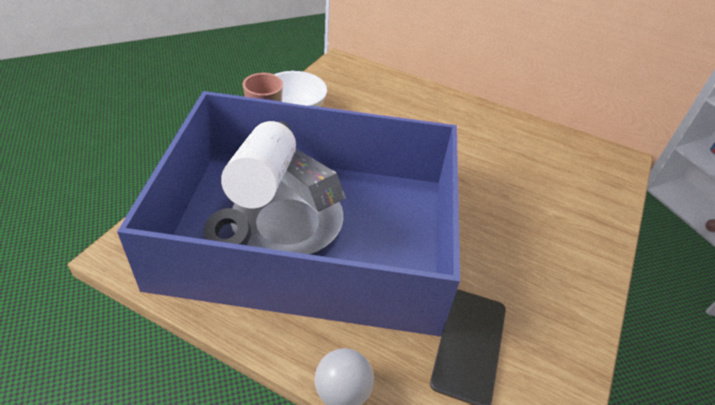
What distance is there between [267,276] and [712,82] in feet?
6.755

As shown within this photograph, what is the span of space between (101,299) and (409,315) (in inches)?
57.64

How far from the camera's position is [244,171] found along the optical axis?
0.624 metres

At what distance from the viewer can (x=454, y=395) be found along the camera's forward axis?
2.002ft

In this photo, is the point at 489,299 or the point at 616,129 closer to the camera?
the point at 489,299

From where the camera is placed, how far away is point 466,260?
767mm

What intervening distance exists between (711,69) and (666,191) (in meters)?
1.729

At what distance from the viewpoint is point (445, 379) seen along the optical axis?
623 millimetres

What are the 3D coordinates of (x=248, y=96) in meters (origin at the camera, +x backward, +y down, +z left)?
(-0.843, -0.172, 0.177)

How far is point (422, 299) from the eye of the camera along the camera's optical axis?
622 millimetres

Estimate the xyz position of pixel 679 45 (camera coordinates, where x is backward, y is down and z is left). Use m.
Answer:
(-0.851, -0.256, -0.527)

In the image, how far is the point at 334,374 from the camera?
0.559 metres

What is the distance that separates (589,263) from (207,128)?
63.0 centimetres

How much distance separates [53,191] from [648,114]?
210.6 centimetres

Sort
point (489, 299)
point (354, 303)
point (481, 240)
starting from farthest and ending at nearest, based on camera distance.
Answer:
point (481, 240) → point (489, 299) → point (354, 303)

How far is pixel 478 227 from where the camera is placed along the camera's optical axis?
32.13 inches

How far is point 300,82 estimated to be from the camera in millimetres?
1013

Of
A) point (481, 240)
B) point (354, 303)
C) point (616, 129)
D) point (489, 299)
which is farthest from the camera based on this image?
point (616, 129)

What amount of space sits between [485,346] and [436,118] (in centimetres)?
49.8

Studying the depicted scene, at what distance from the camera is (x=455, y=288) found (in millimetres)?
599

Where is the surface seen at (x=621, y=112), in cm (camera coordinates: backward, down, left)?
(-96.1, -16.6, -48.9)

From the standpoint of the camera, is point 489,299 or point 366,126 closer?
point 489,299
